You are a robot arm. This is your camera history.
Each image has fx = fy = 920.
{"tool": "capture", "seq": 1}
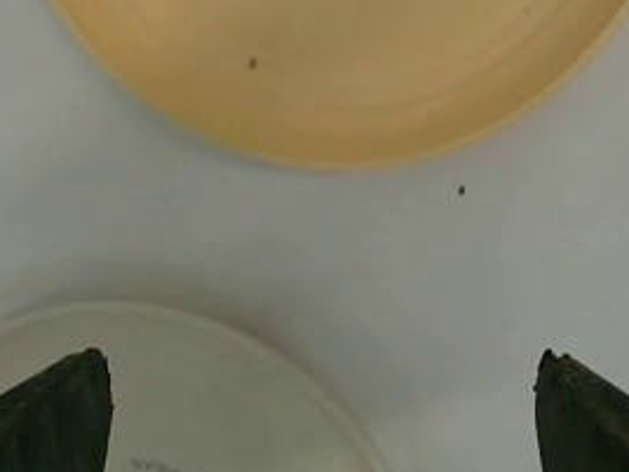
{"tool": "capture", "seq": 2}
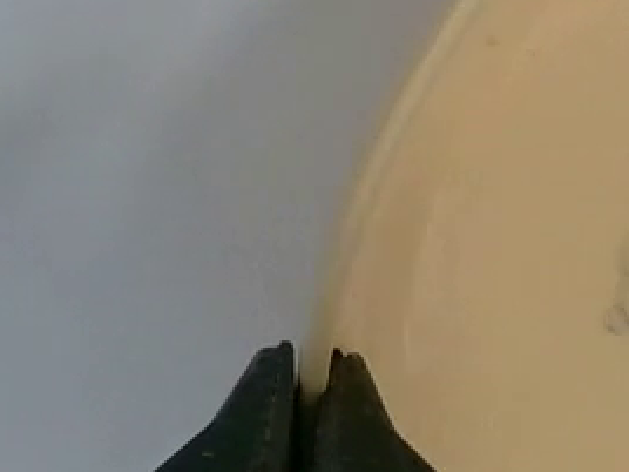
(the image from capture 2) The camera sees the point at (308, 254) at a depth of 23.8 centimeters.
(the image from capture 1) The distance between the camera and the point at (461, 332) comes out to 31.5 centimeters.
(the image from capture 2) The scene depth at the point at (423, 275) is 15.3 centimeters.
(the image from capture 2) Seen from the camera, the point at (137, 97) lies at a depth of 22.9 centimeters.
